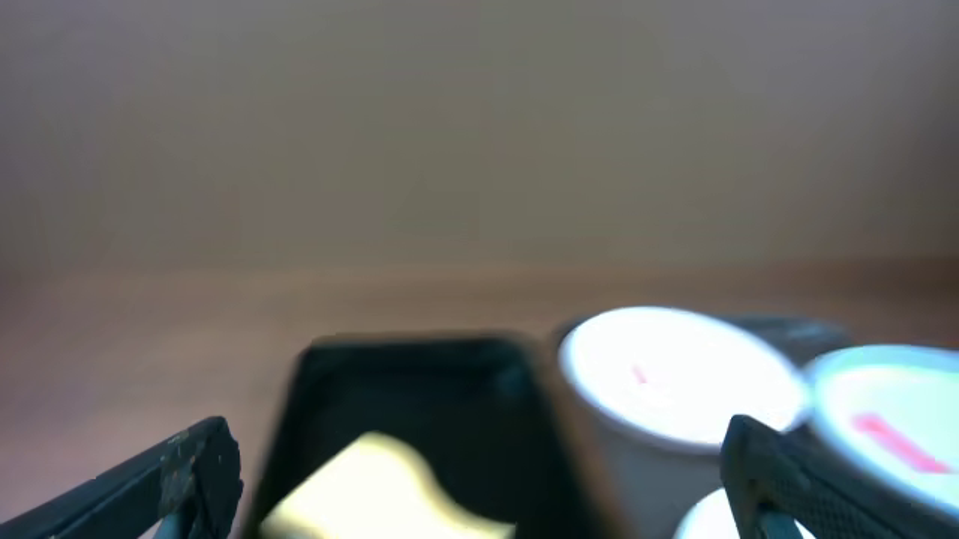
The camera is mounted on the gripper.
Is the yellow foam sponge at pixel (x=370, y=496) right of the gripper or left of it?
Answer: Left
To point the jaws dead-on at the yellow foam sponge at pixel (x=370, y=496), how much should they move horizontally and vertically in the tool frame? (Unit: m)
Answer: Left by 0.060 m / down by 0.155 m
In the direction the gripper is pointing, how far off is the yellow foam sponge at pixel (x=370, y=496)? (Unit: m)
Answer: 0.113 m
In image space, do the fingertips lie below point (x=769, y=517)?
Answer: No
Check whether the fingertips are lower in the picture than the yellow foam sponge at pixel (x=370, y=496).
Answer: No
